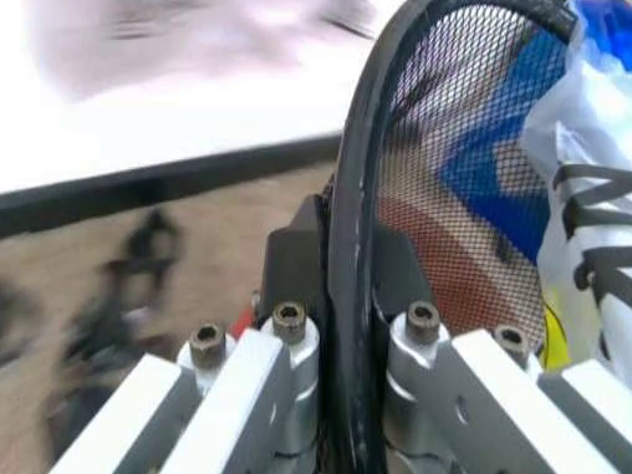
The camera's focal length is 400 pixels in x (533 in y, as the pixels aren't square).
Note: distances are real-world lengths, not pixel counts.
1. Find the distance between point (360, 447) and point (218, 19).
26.6 centimeters or so.
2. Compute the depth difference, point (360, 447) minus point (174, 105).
Close to -28.8 centimeters.
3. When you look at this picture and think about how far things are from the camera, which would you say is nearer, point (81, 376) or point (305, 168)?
The closer one is point (81, 376).
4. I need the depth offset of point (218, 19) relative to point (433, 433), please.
Approximately 20.0 centimeters.
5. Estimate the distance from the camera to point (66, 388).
The depth is 35.8 centimeters.
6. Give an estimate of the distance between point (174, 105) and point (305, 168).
Around 23.7 centimeters, point to point.
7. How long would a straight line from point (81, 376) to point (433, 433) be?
About 37.3 centimeters.
